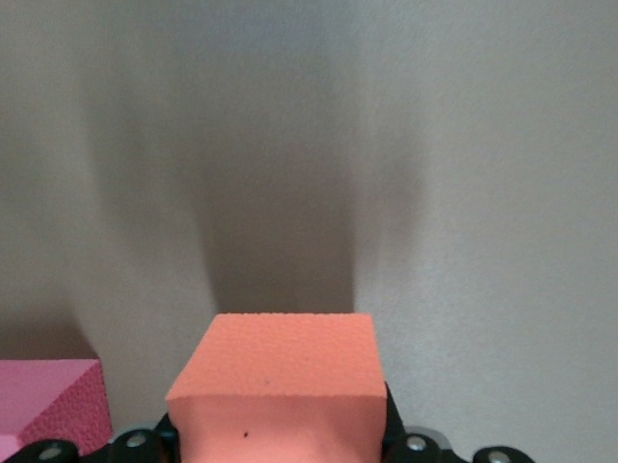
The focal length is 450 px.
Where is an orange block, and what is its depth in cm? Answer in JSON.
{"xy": [276, 402], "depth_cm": 11.3}
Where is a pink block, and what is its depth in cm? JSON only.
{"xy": [17, 402], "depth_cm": 18.9}
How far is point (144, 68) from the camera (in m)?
0.190
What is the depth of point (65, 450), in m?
0.109
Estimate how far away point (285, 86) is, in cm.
18.8
